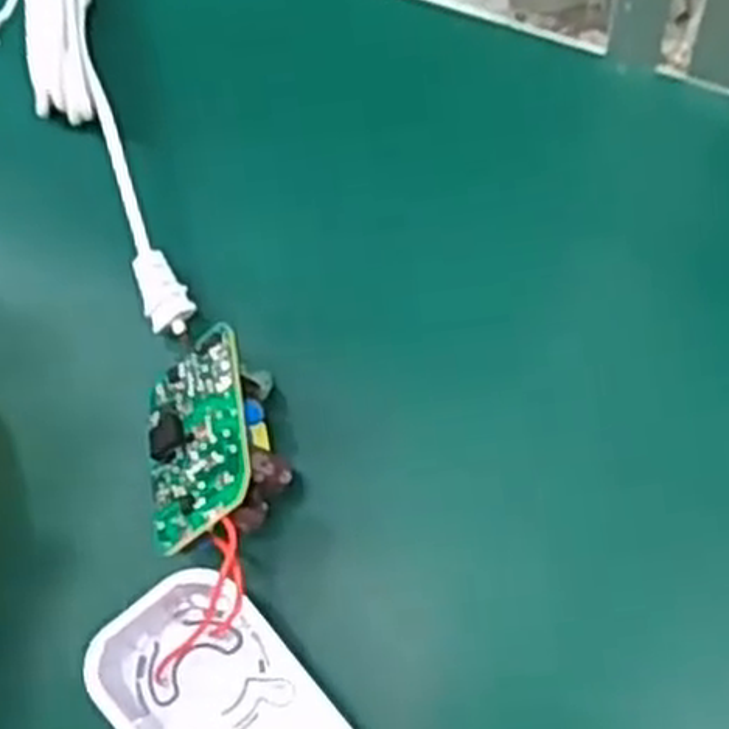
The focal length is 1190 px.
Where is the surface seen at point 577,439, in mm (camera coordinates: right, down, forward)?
(65, 24, 364)

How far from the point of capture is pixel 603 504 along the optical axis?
0.360m

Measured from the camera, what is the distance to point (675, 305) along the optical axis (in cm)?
36.2

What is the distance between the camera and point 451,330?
370mm

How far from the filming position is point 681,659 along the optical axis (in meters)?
0.348

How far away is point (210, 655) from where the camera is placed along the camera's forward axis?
31.7 centimetres

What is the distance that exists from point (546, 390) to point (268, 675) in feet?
0.401

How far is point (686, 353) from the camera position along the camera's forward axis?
35.9 centimetres

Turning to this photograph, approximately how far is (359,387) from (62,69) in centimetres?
12.6

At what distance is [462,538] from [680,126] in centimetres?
13.6

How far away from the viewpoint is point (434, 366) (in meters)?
0.369

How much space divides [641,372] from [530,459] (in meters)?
0.042

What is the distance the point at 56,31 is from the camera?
1.192ft

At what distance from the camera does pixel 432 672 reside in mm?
346

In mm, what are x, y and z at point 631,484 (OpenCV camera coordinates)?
(81, 37, 360)

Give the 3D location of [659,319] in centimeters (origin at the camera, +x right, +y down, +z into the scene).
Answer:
(8.9, -1.3, 36.4)
